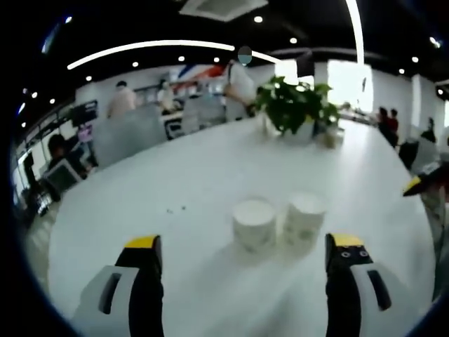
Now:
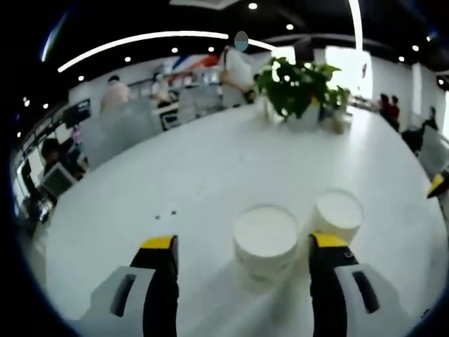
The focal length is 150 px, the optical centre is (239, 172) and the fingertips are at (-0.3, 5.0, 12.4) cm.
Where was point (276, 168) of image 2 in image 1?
[270, 177]
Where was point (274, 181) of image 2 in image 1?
[267, 187]
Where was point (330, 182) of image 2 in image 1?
[320, 191]
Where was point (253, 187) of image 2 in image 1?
[249, 191]
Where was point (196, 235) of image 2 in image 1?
[195, 229]
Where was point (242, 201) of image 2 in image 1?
[239, 202]
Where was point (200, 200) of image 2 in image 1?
[201, 202]
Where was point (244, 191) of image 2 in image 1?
[241, 194]
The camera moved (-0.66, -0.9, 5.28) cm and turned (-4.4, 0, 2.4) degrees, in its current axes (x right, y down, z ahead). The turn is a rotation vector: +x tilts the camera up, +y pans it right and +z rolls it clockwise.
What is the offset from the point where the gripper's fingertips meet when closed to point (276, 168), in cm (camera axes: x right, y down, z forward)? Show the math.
Same point in image 1: (270, 177)
Lens distortion: small
Without the rotation = (270, 177) rotated by (4.4, 0, -2.4) degrees = (270, 164)
Parallax in x = 270 - 276 = -6 px, too small to triangulate
Depth ~ 32.6 cm
Right of the camera ~ 8.3 cm
Down from the camera ~ -1.0 cm
Offset = (right, down, depth) - fingertips = (8.3, -1.0, 32.6) - (-0.3, 5.0, 12.4) = (8.6, -6.0, 20.2) cm
Is that point where the fingertips would close? no
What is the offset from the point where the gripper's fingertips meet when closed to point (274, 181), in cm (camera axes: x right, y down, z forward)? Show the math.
Same point in image 1: (267, 187)
Lens distortion: small
Without the rotation = (267, 187) rotated by (4.4, 0, -2.4) degrees = (267, 174)
Parallax in x = 267 - 274 = -7 px, too small to triangulate
Depth ~ 28.8 cm
Right of the camera ~ 6.9 cm
Down from the camera ~ 1.8 cm
Offset = (right, down, depth) - fingertips = (6.9, 1.8, 28.8) - (-0.3, 5.0, 12.4) = (7.2, -3.2, 16.4) cm
Is that point where the fingertips would close? no
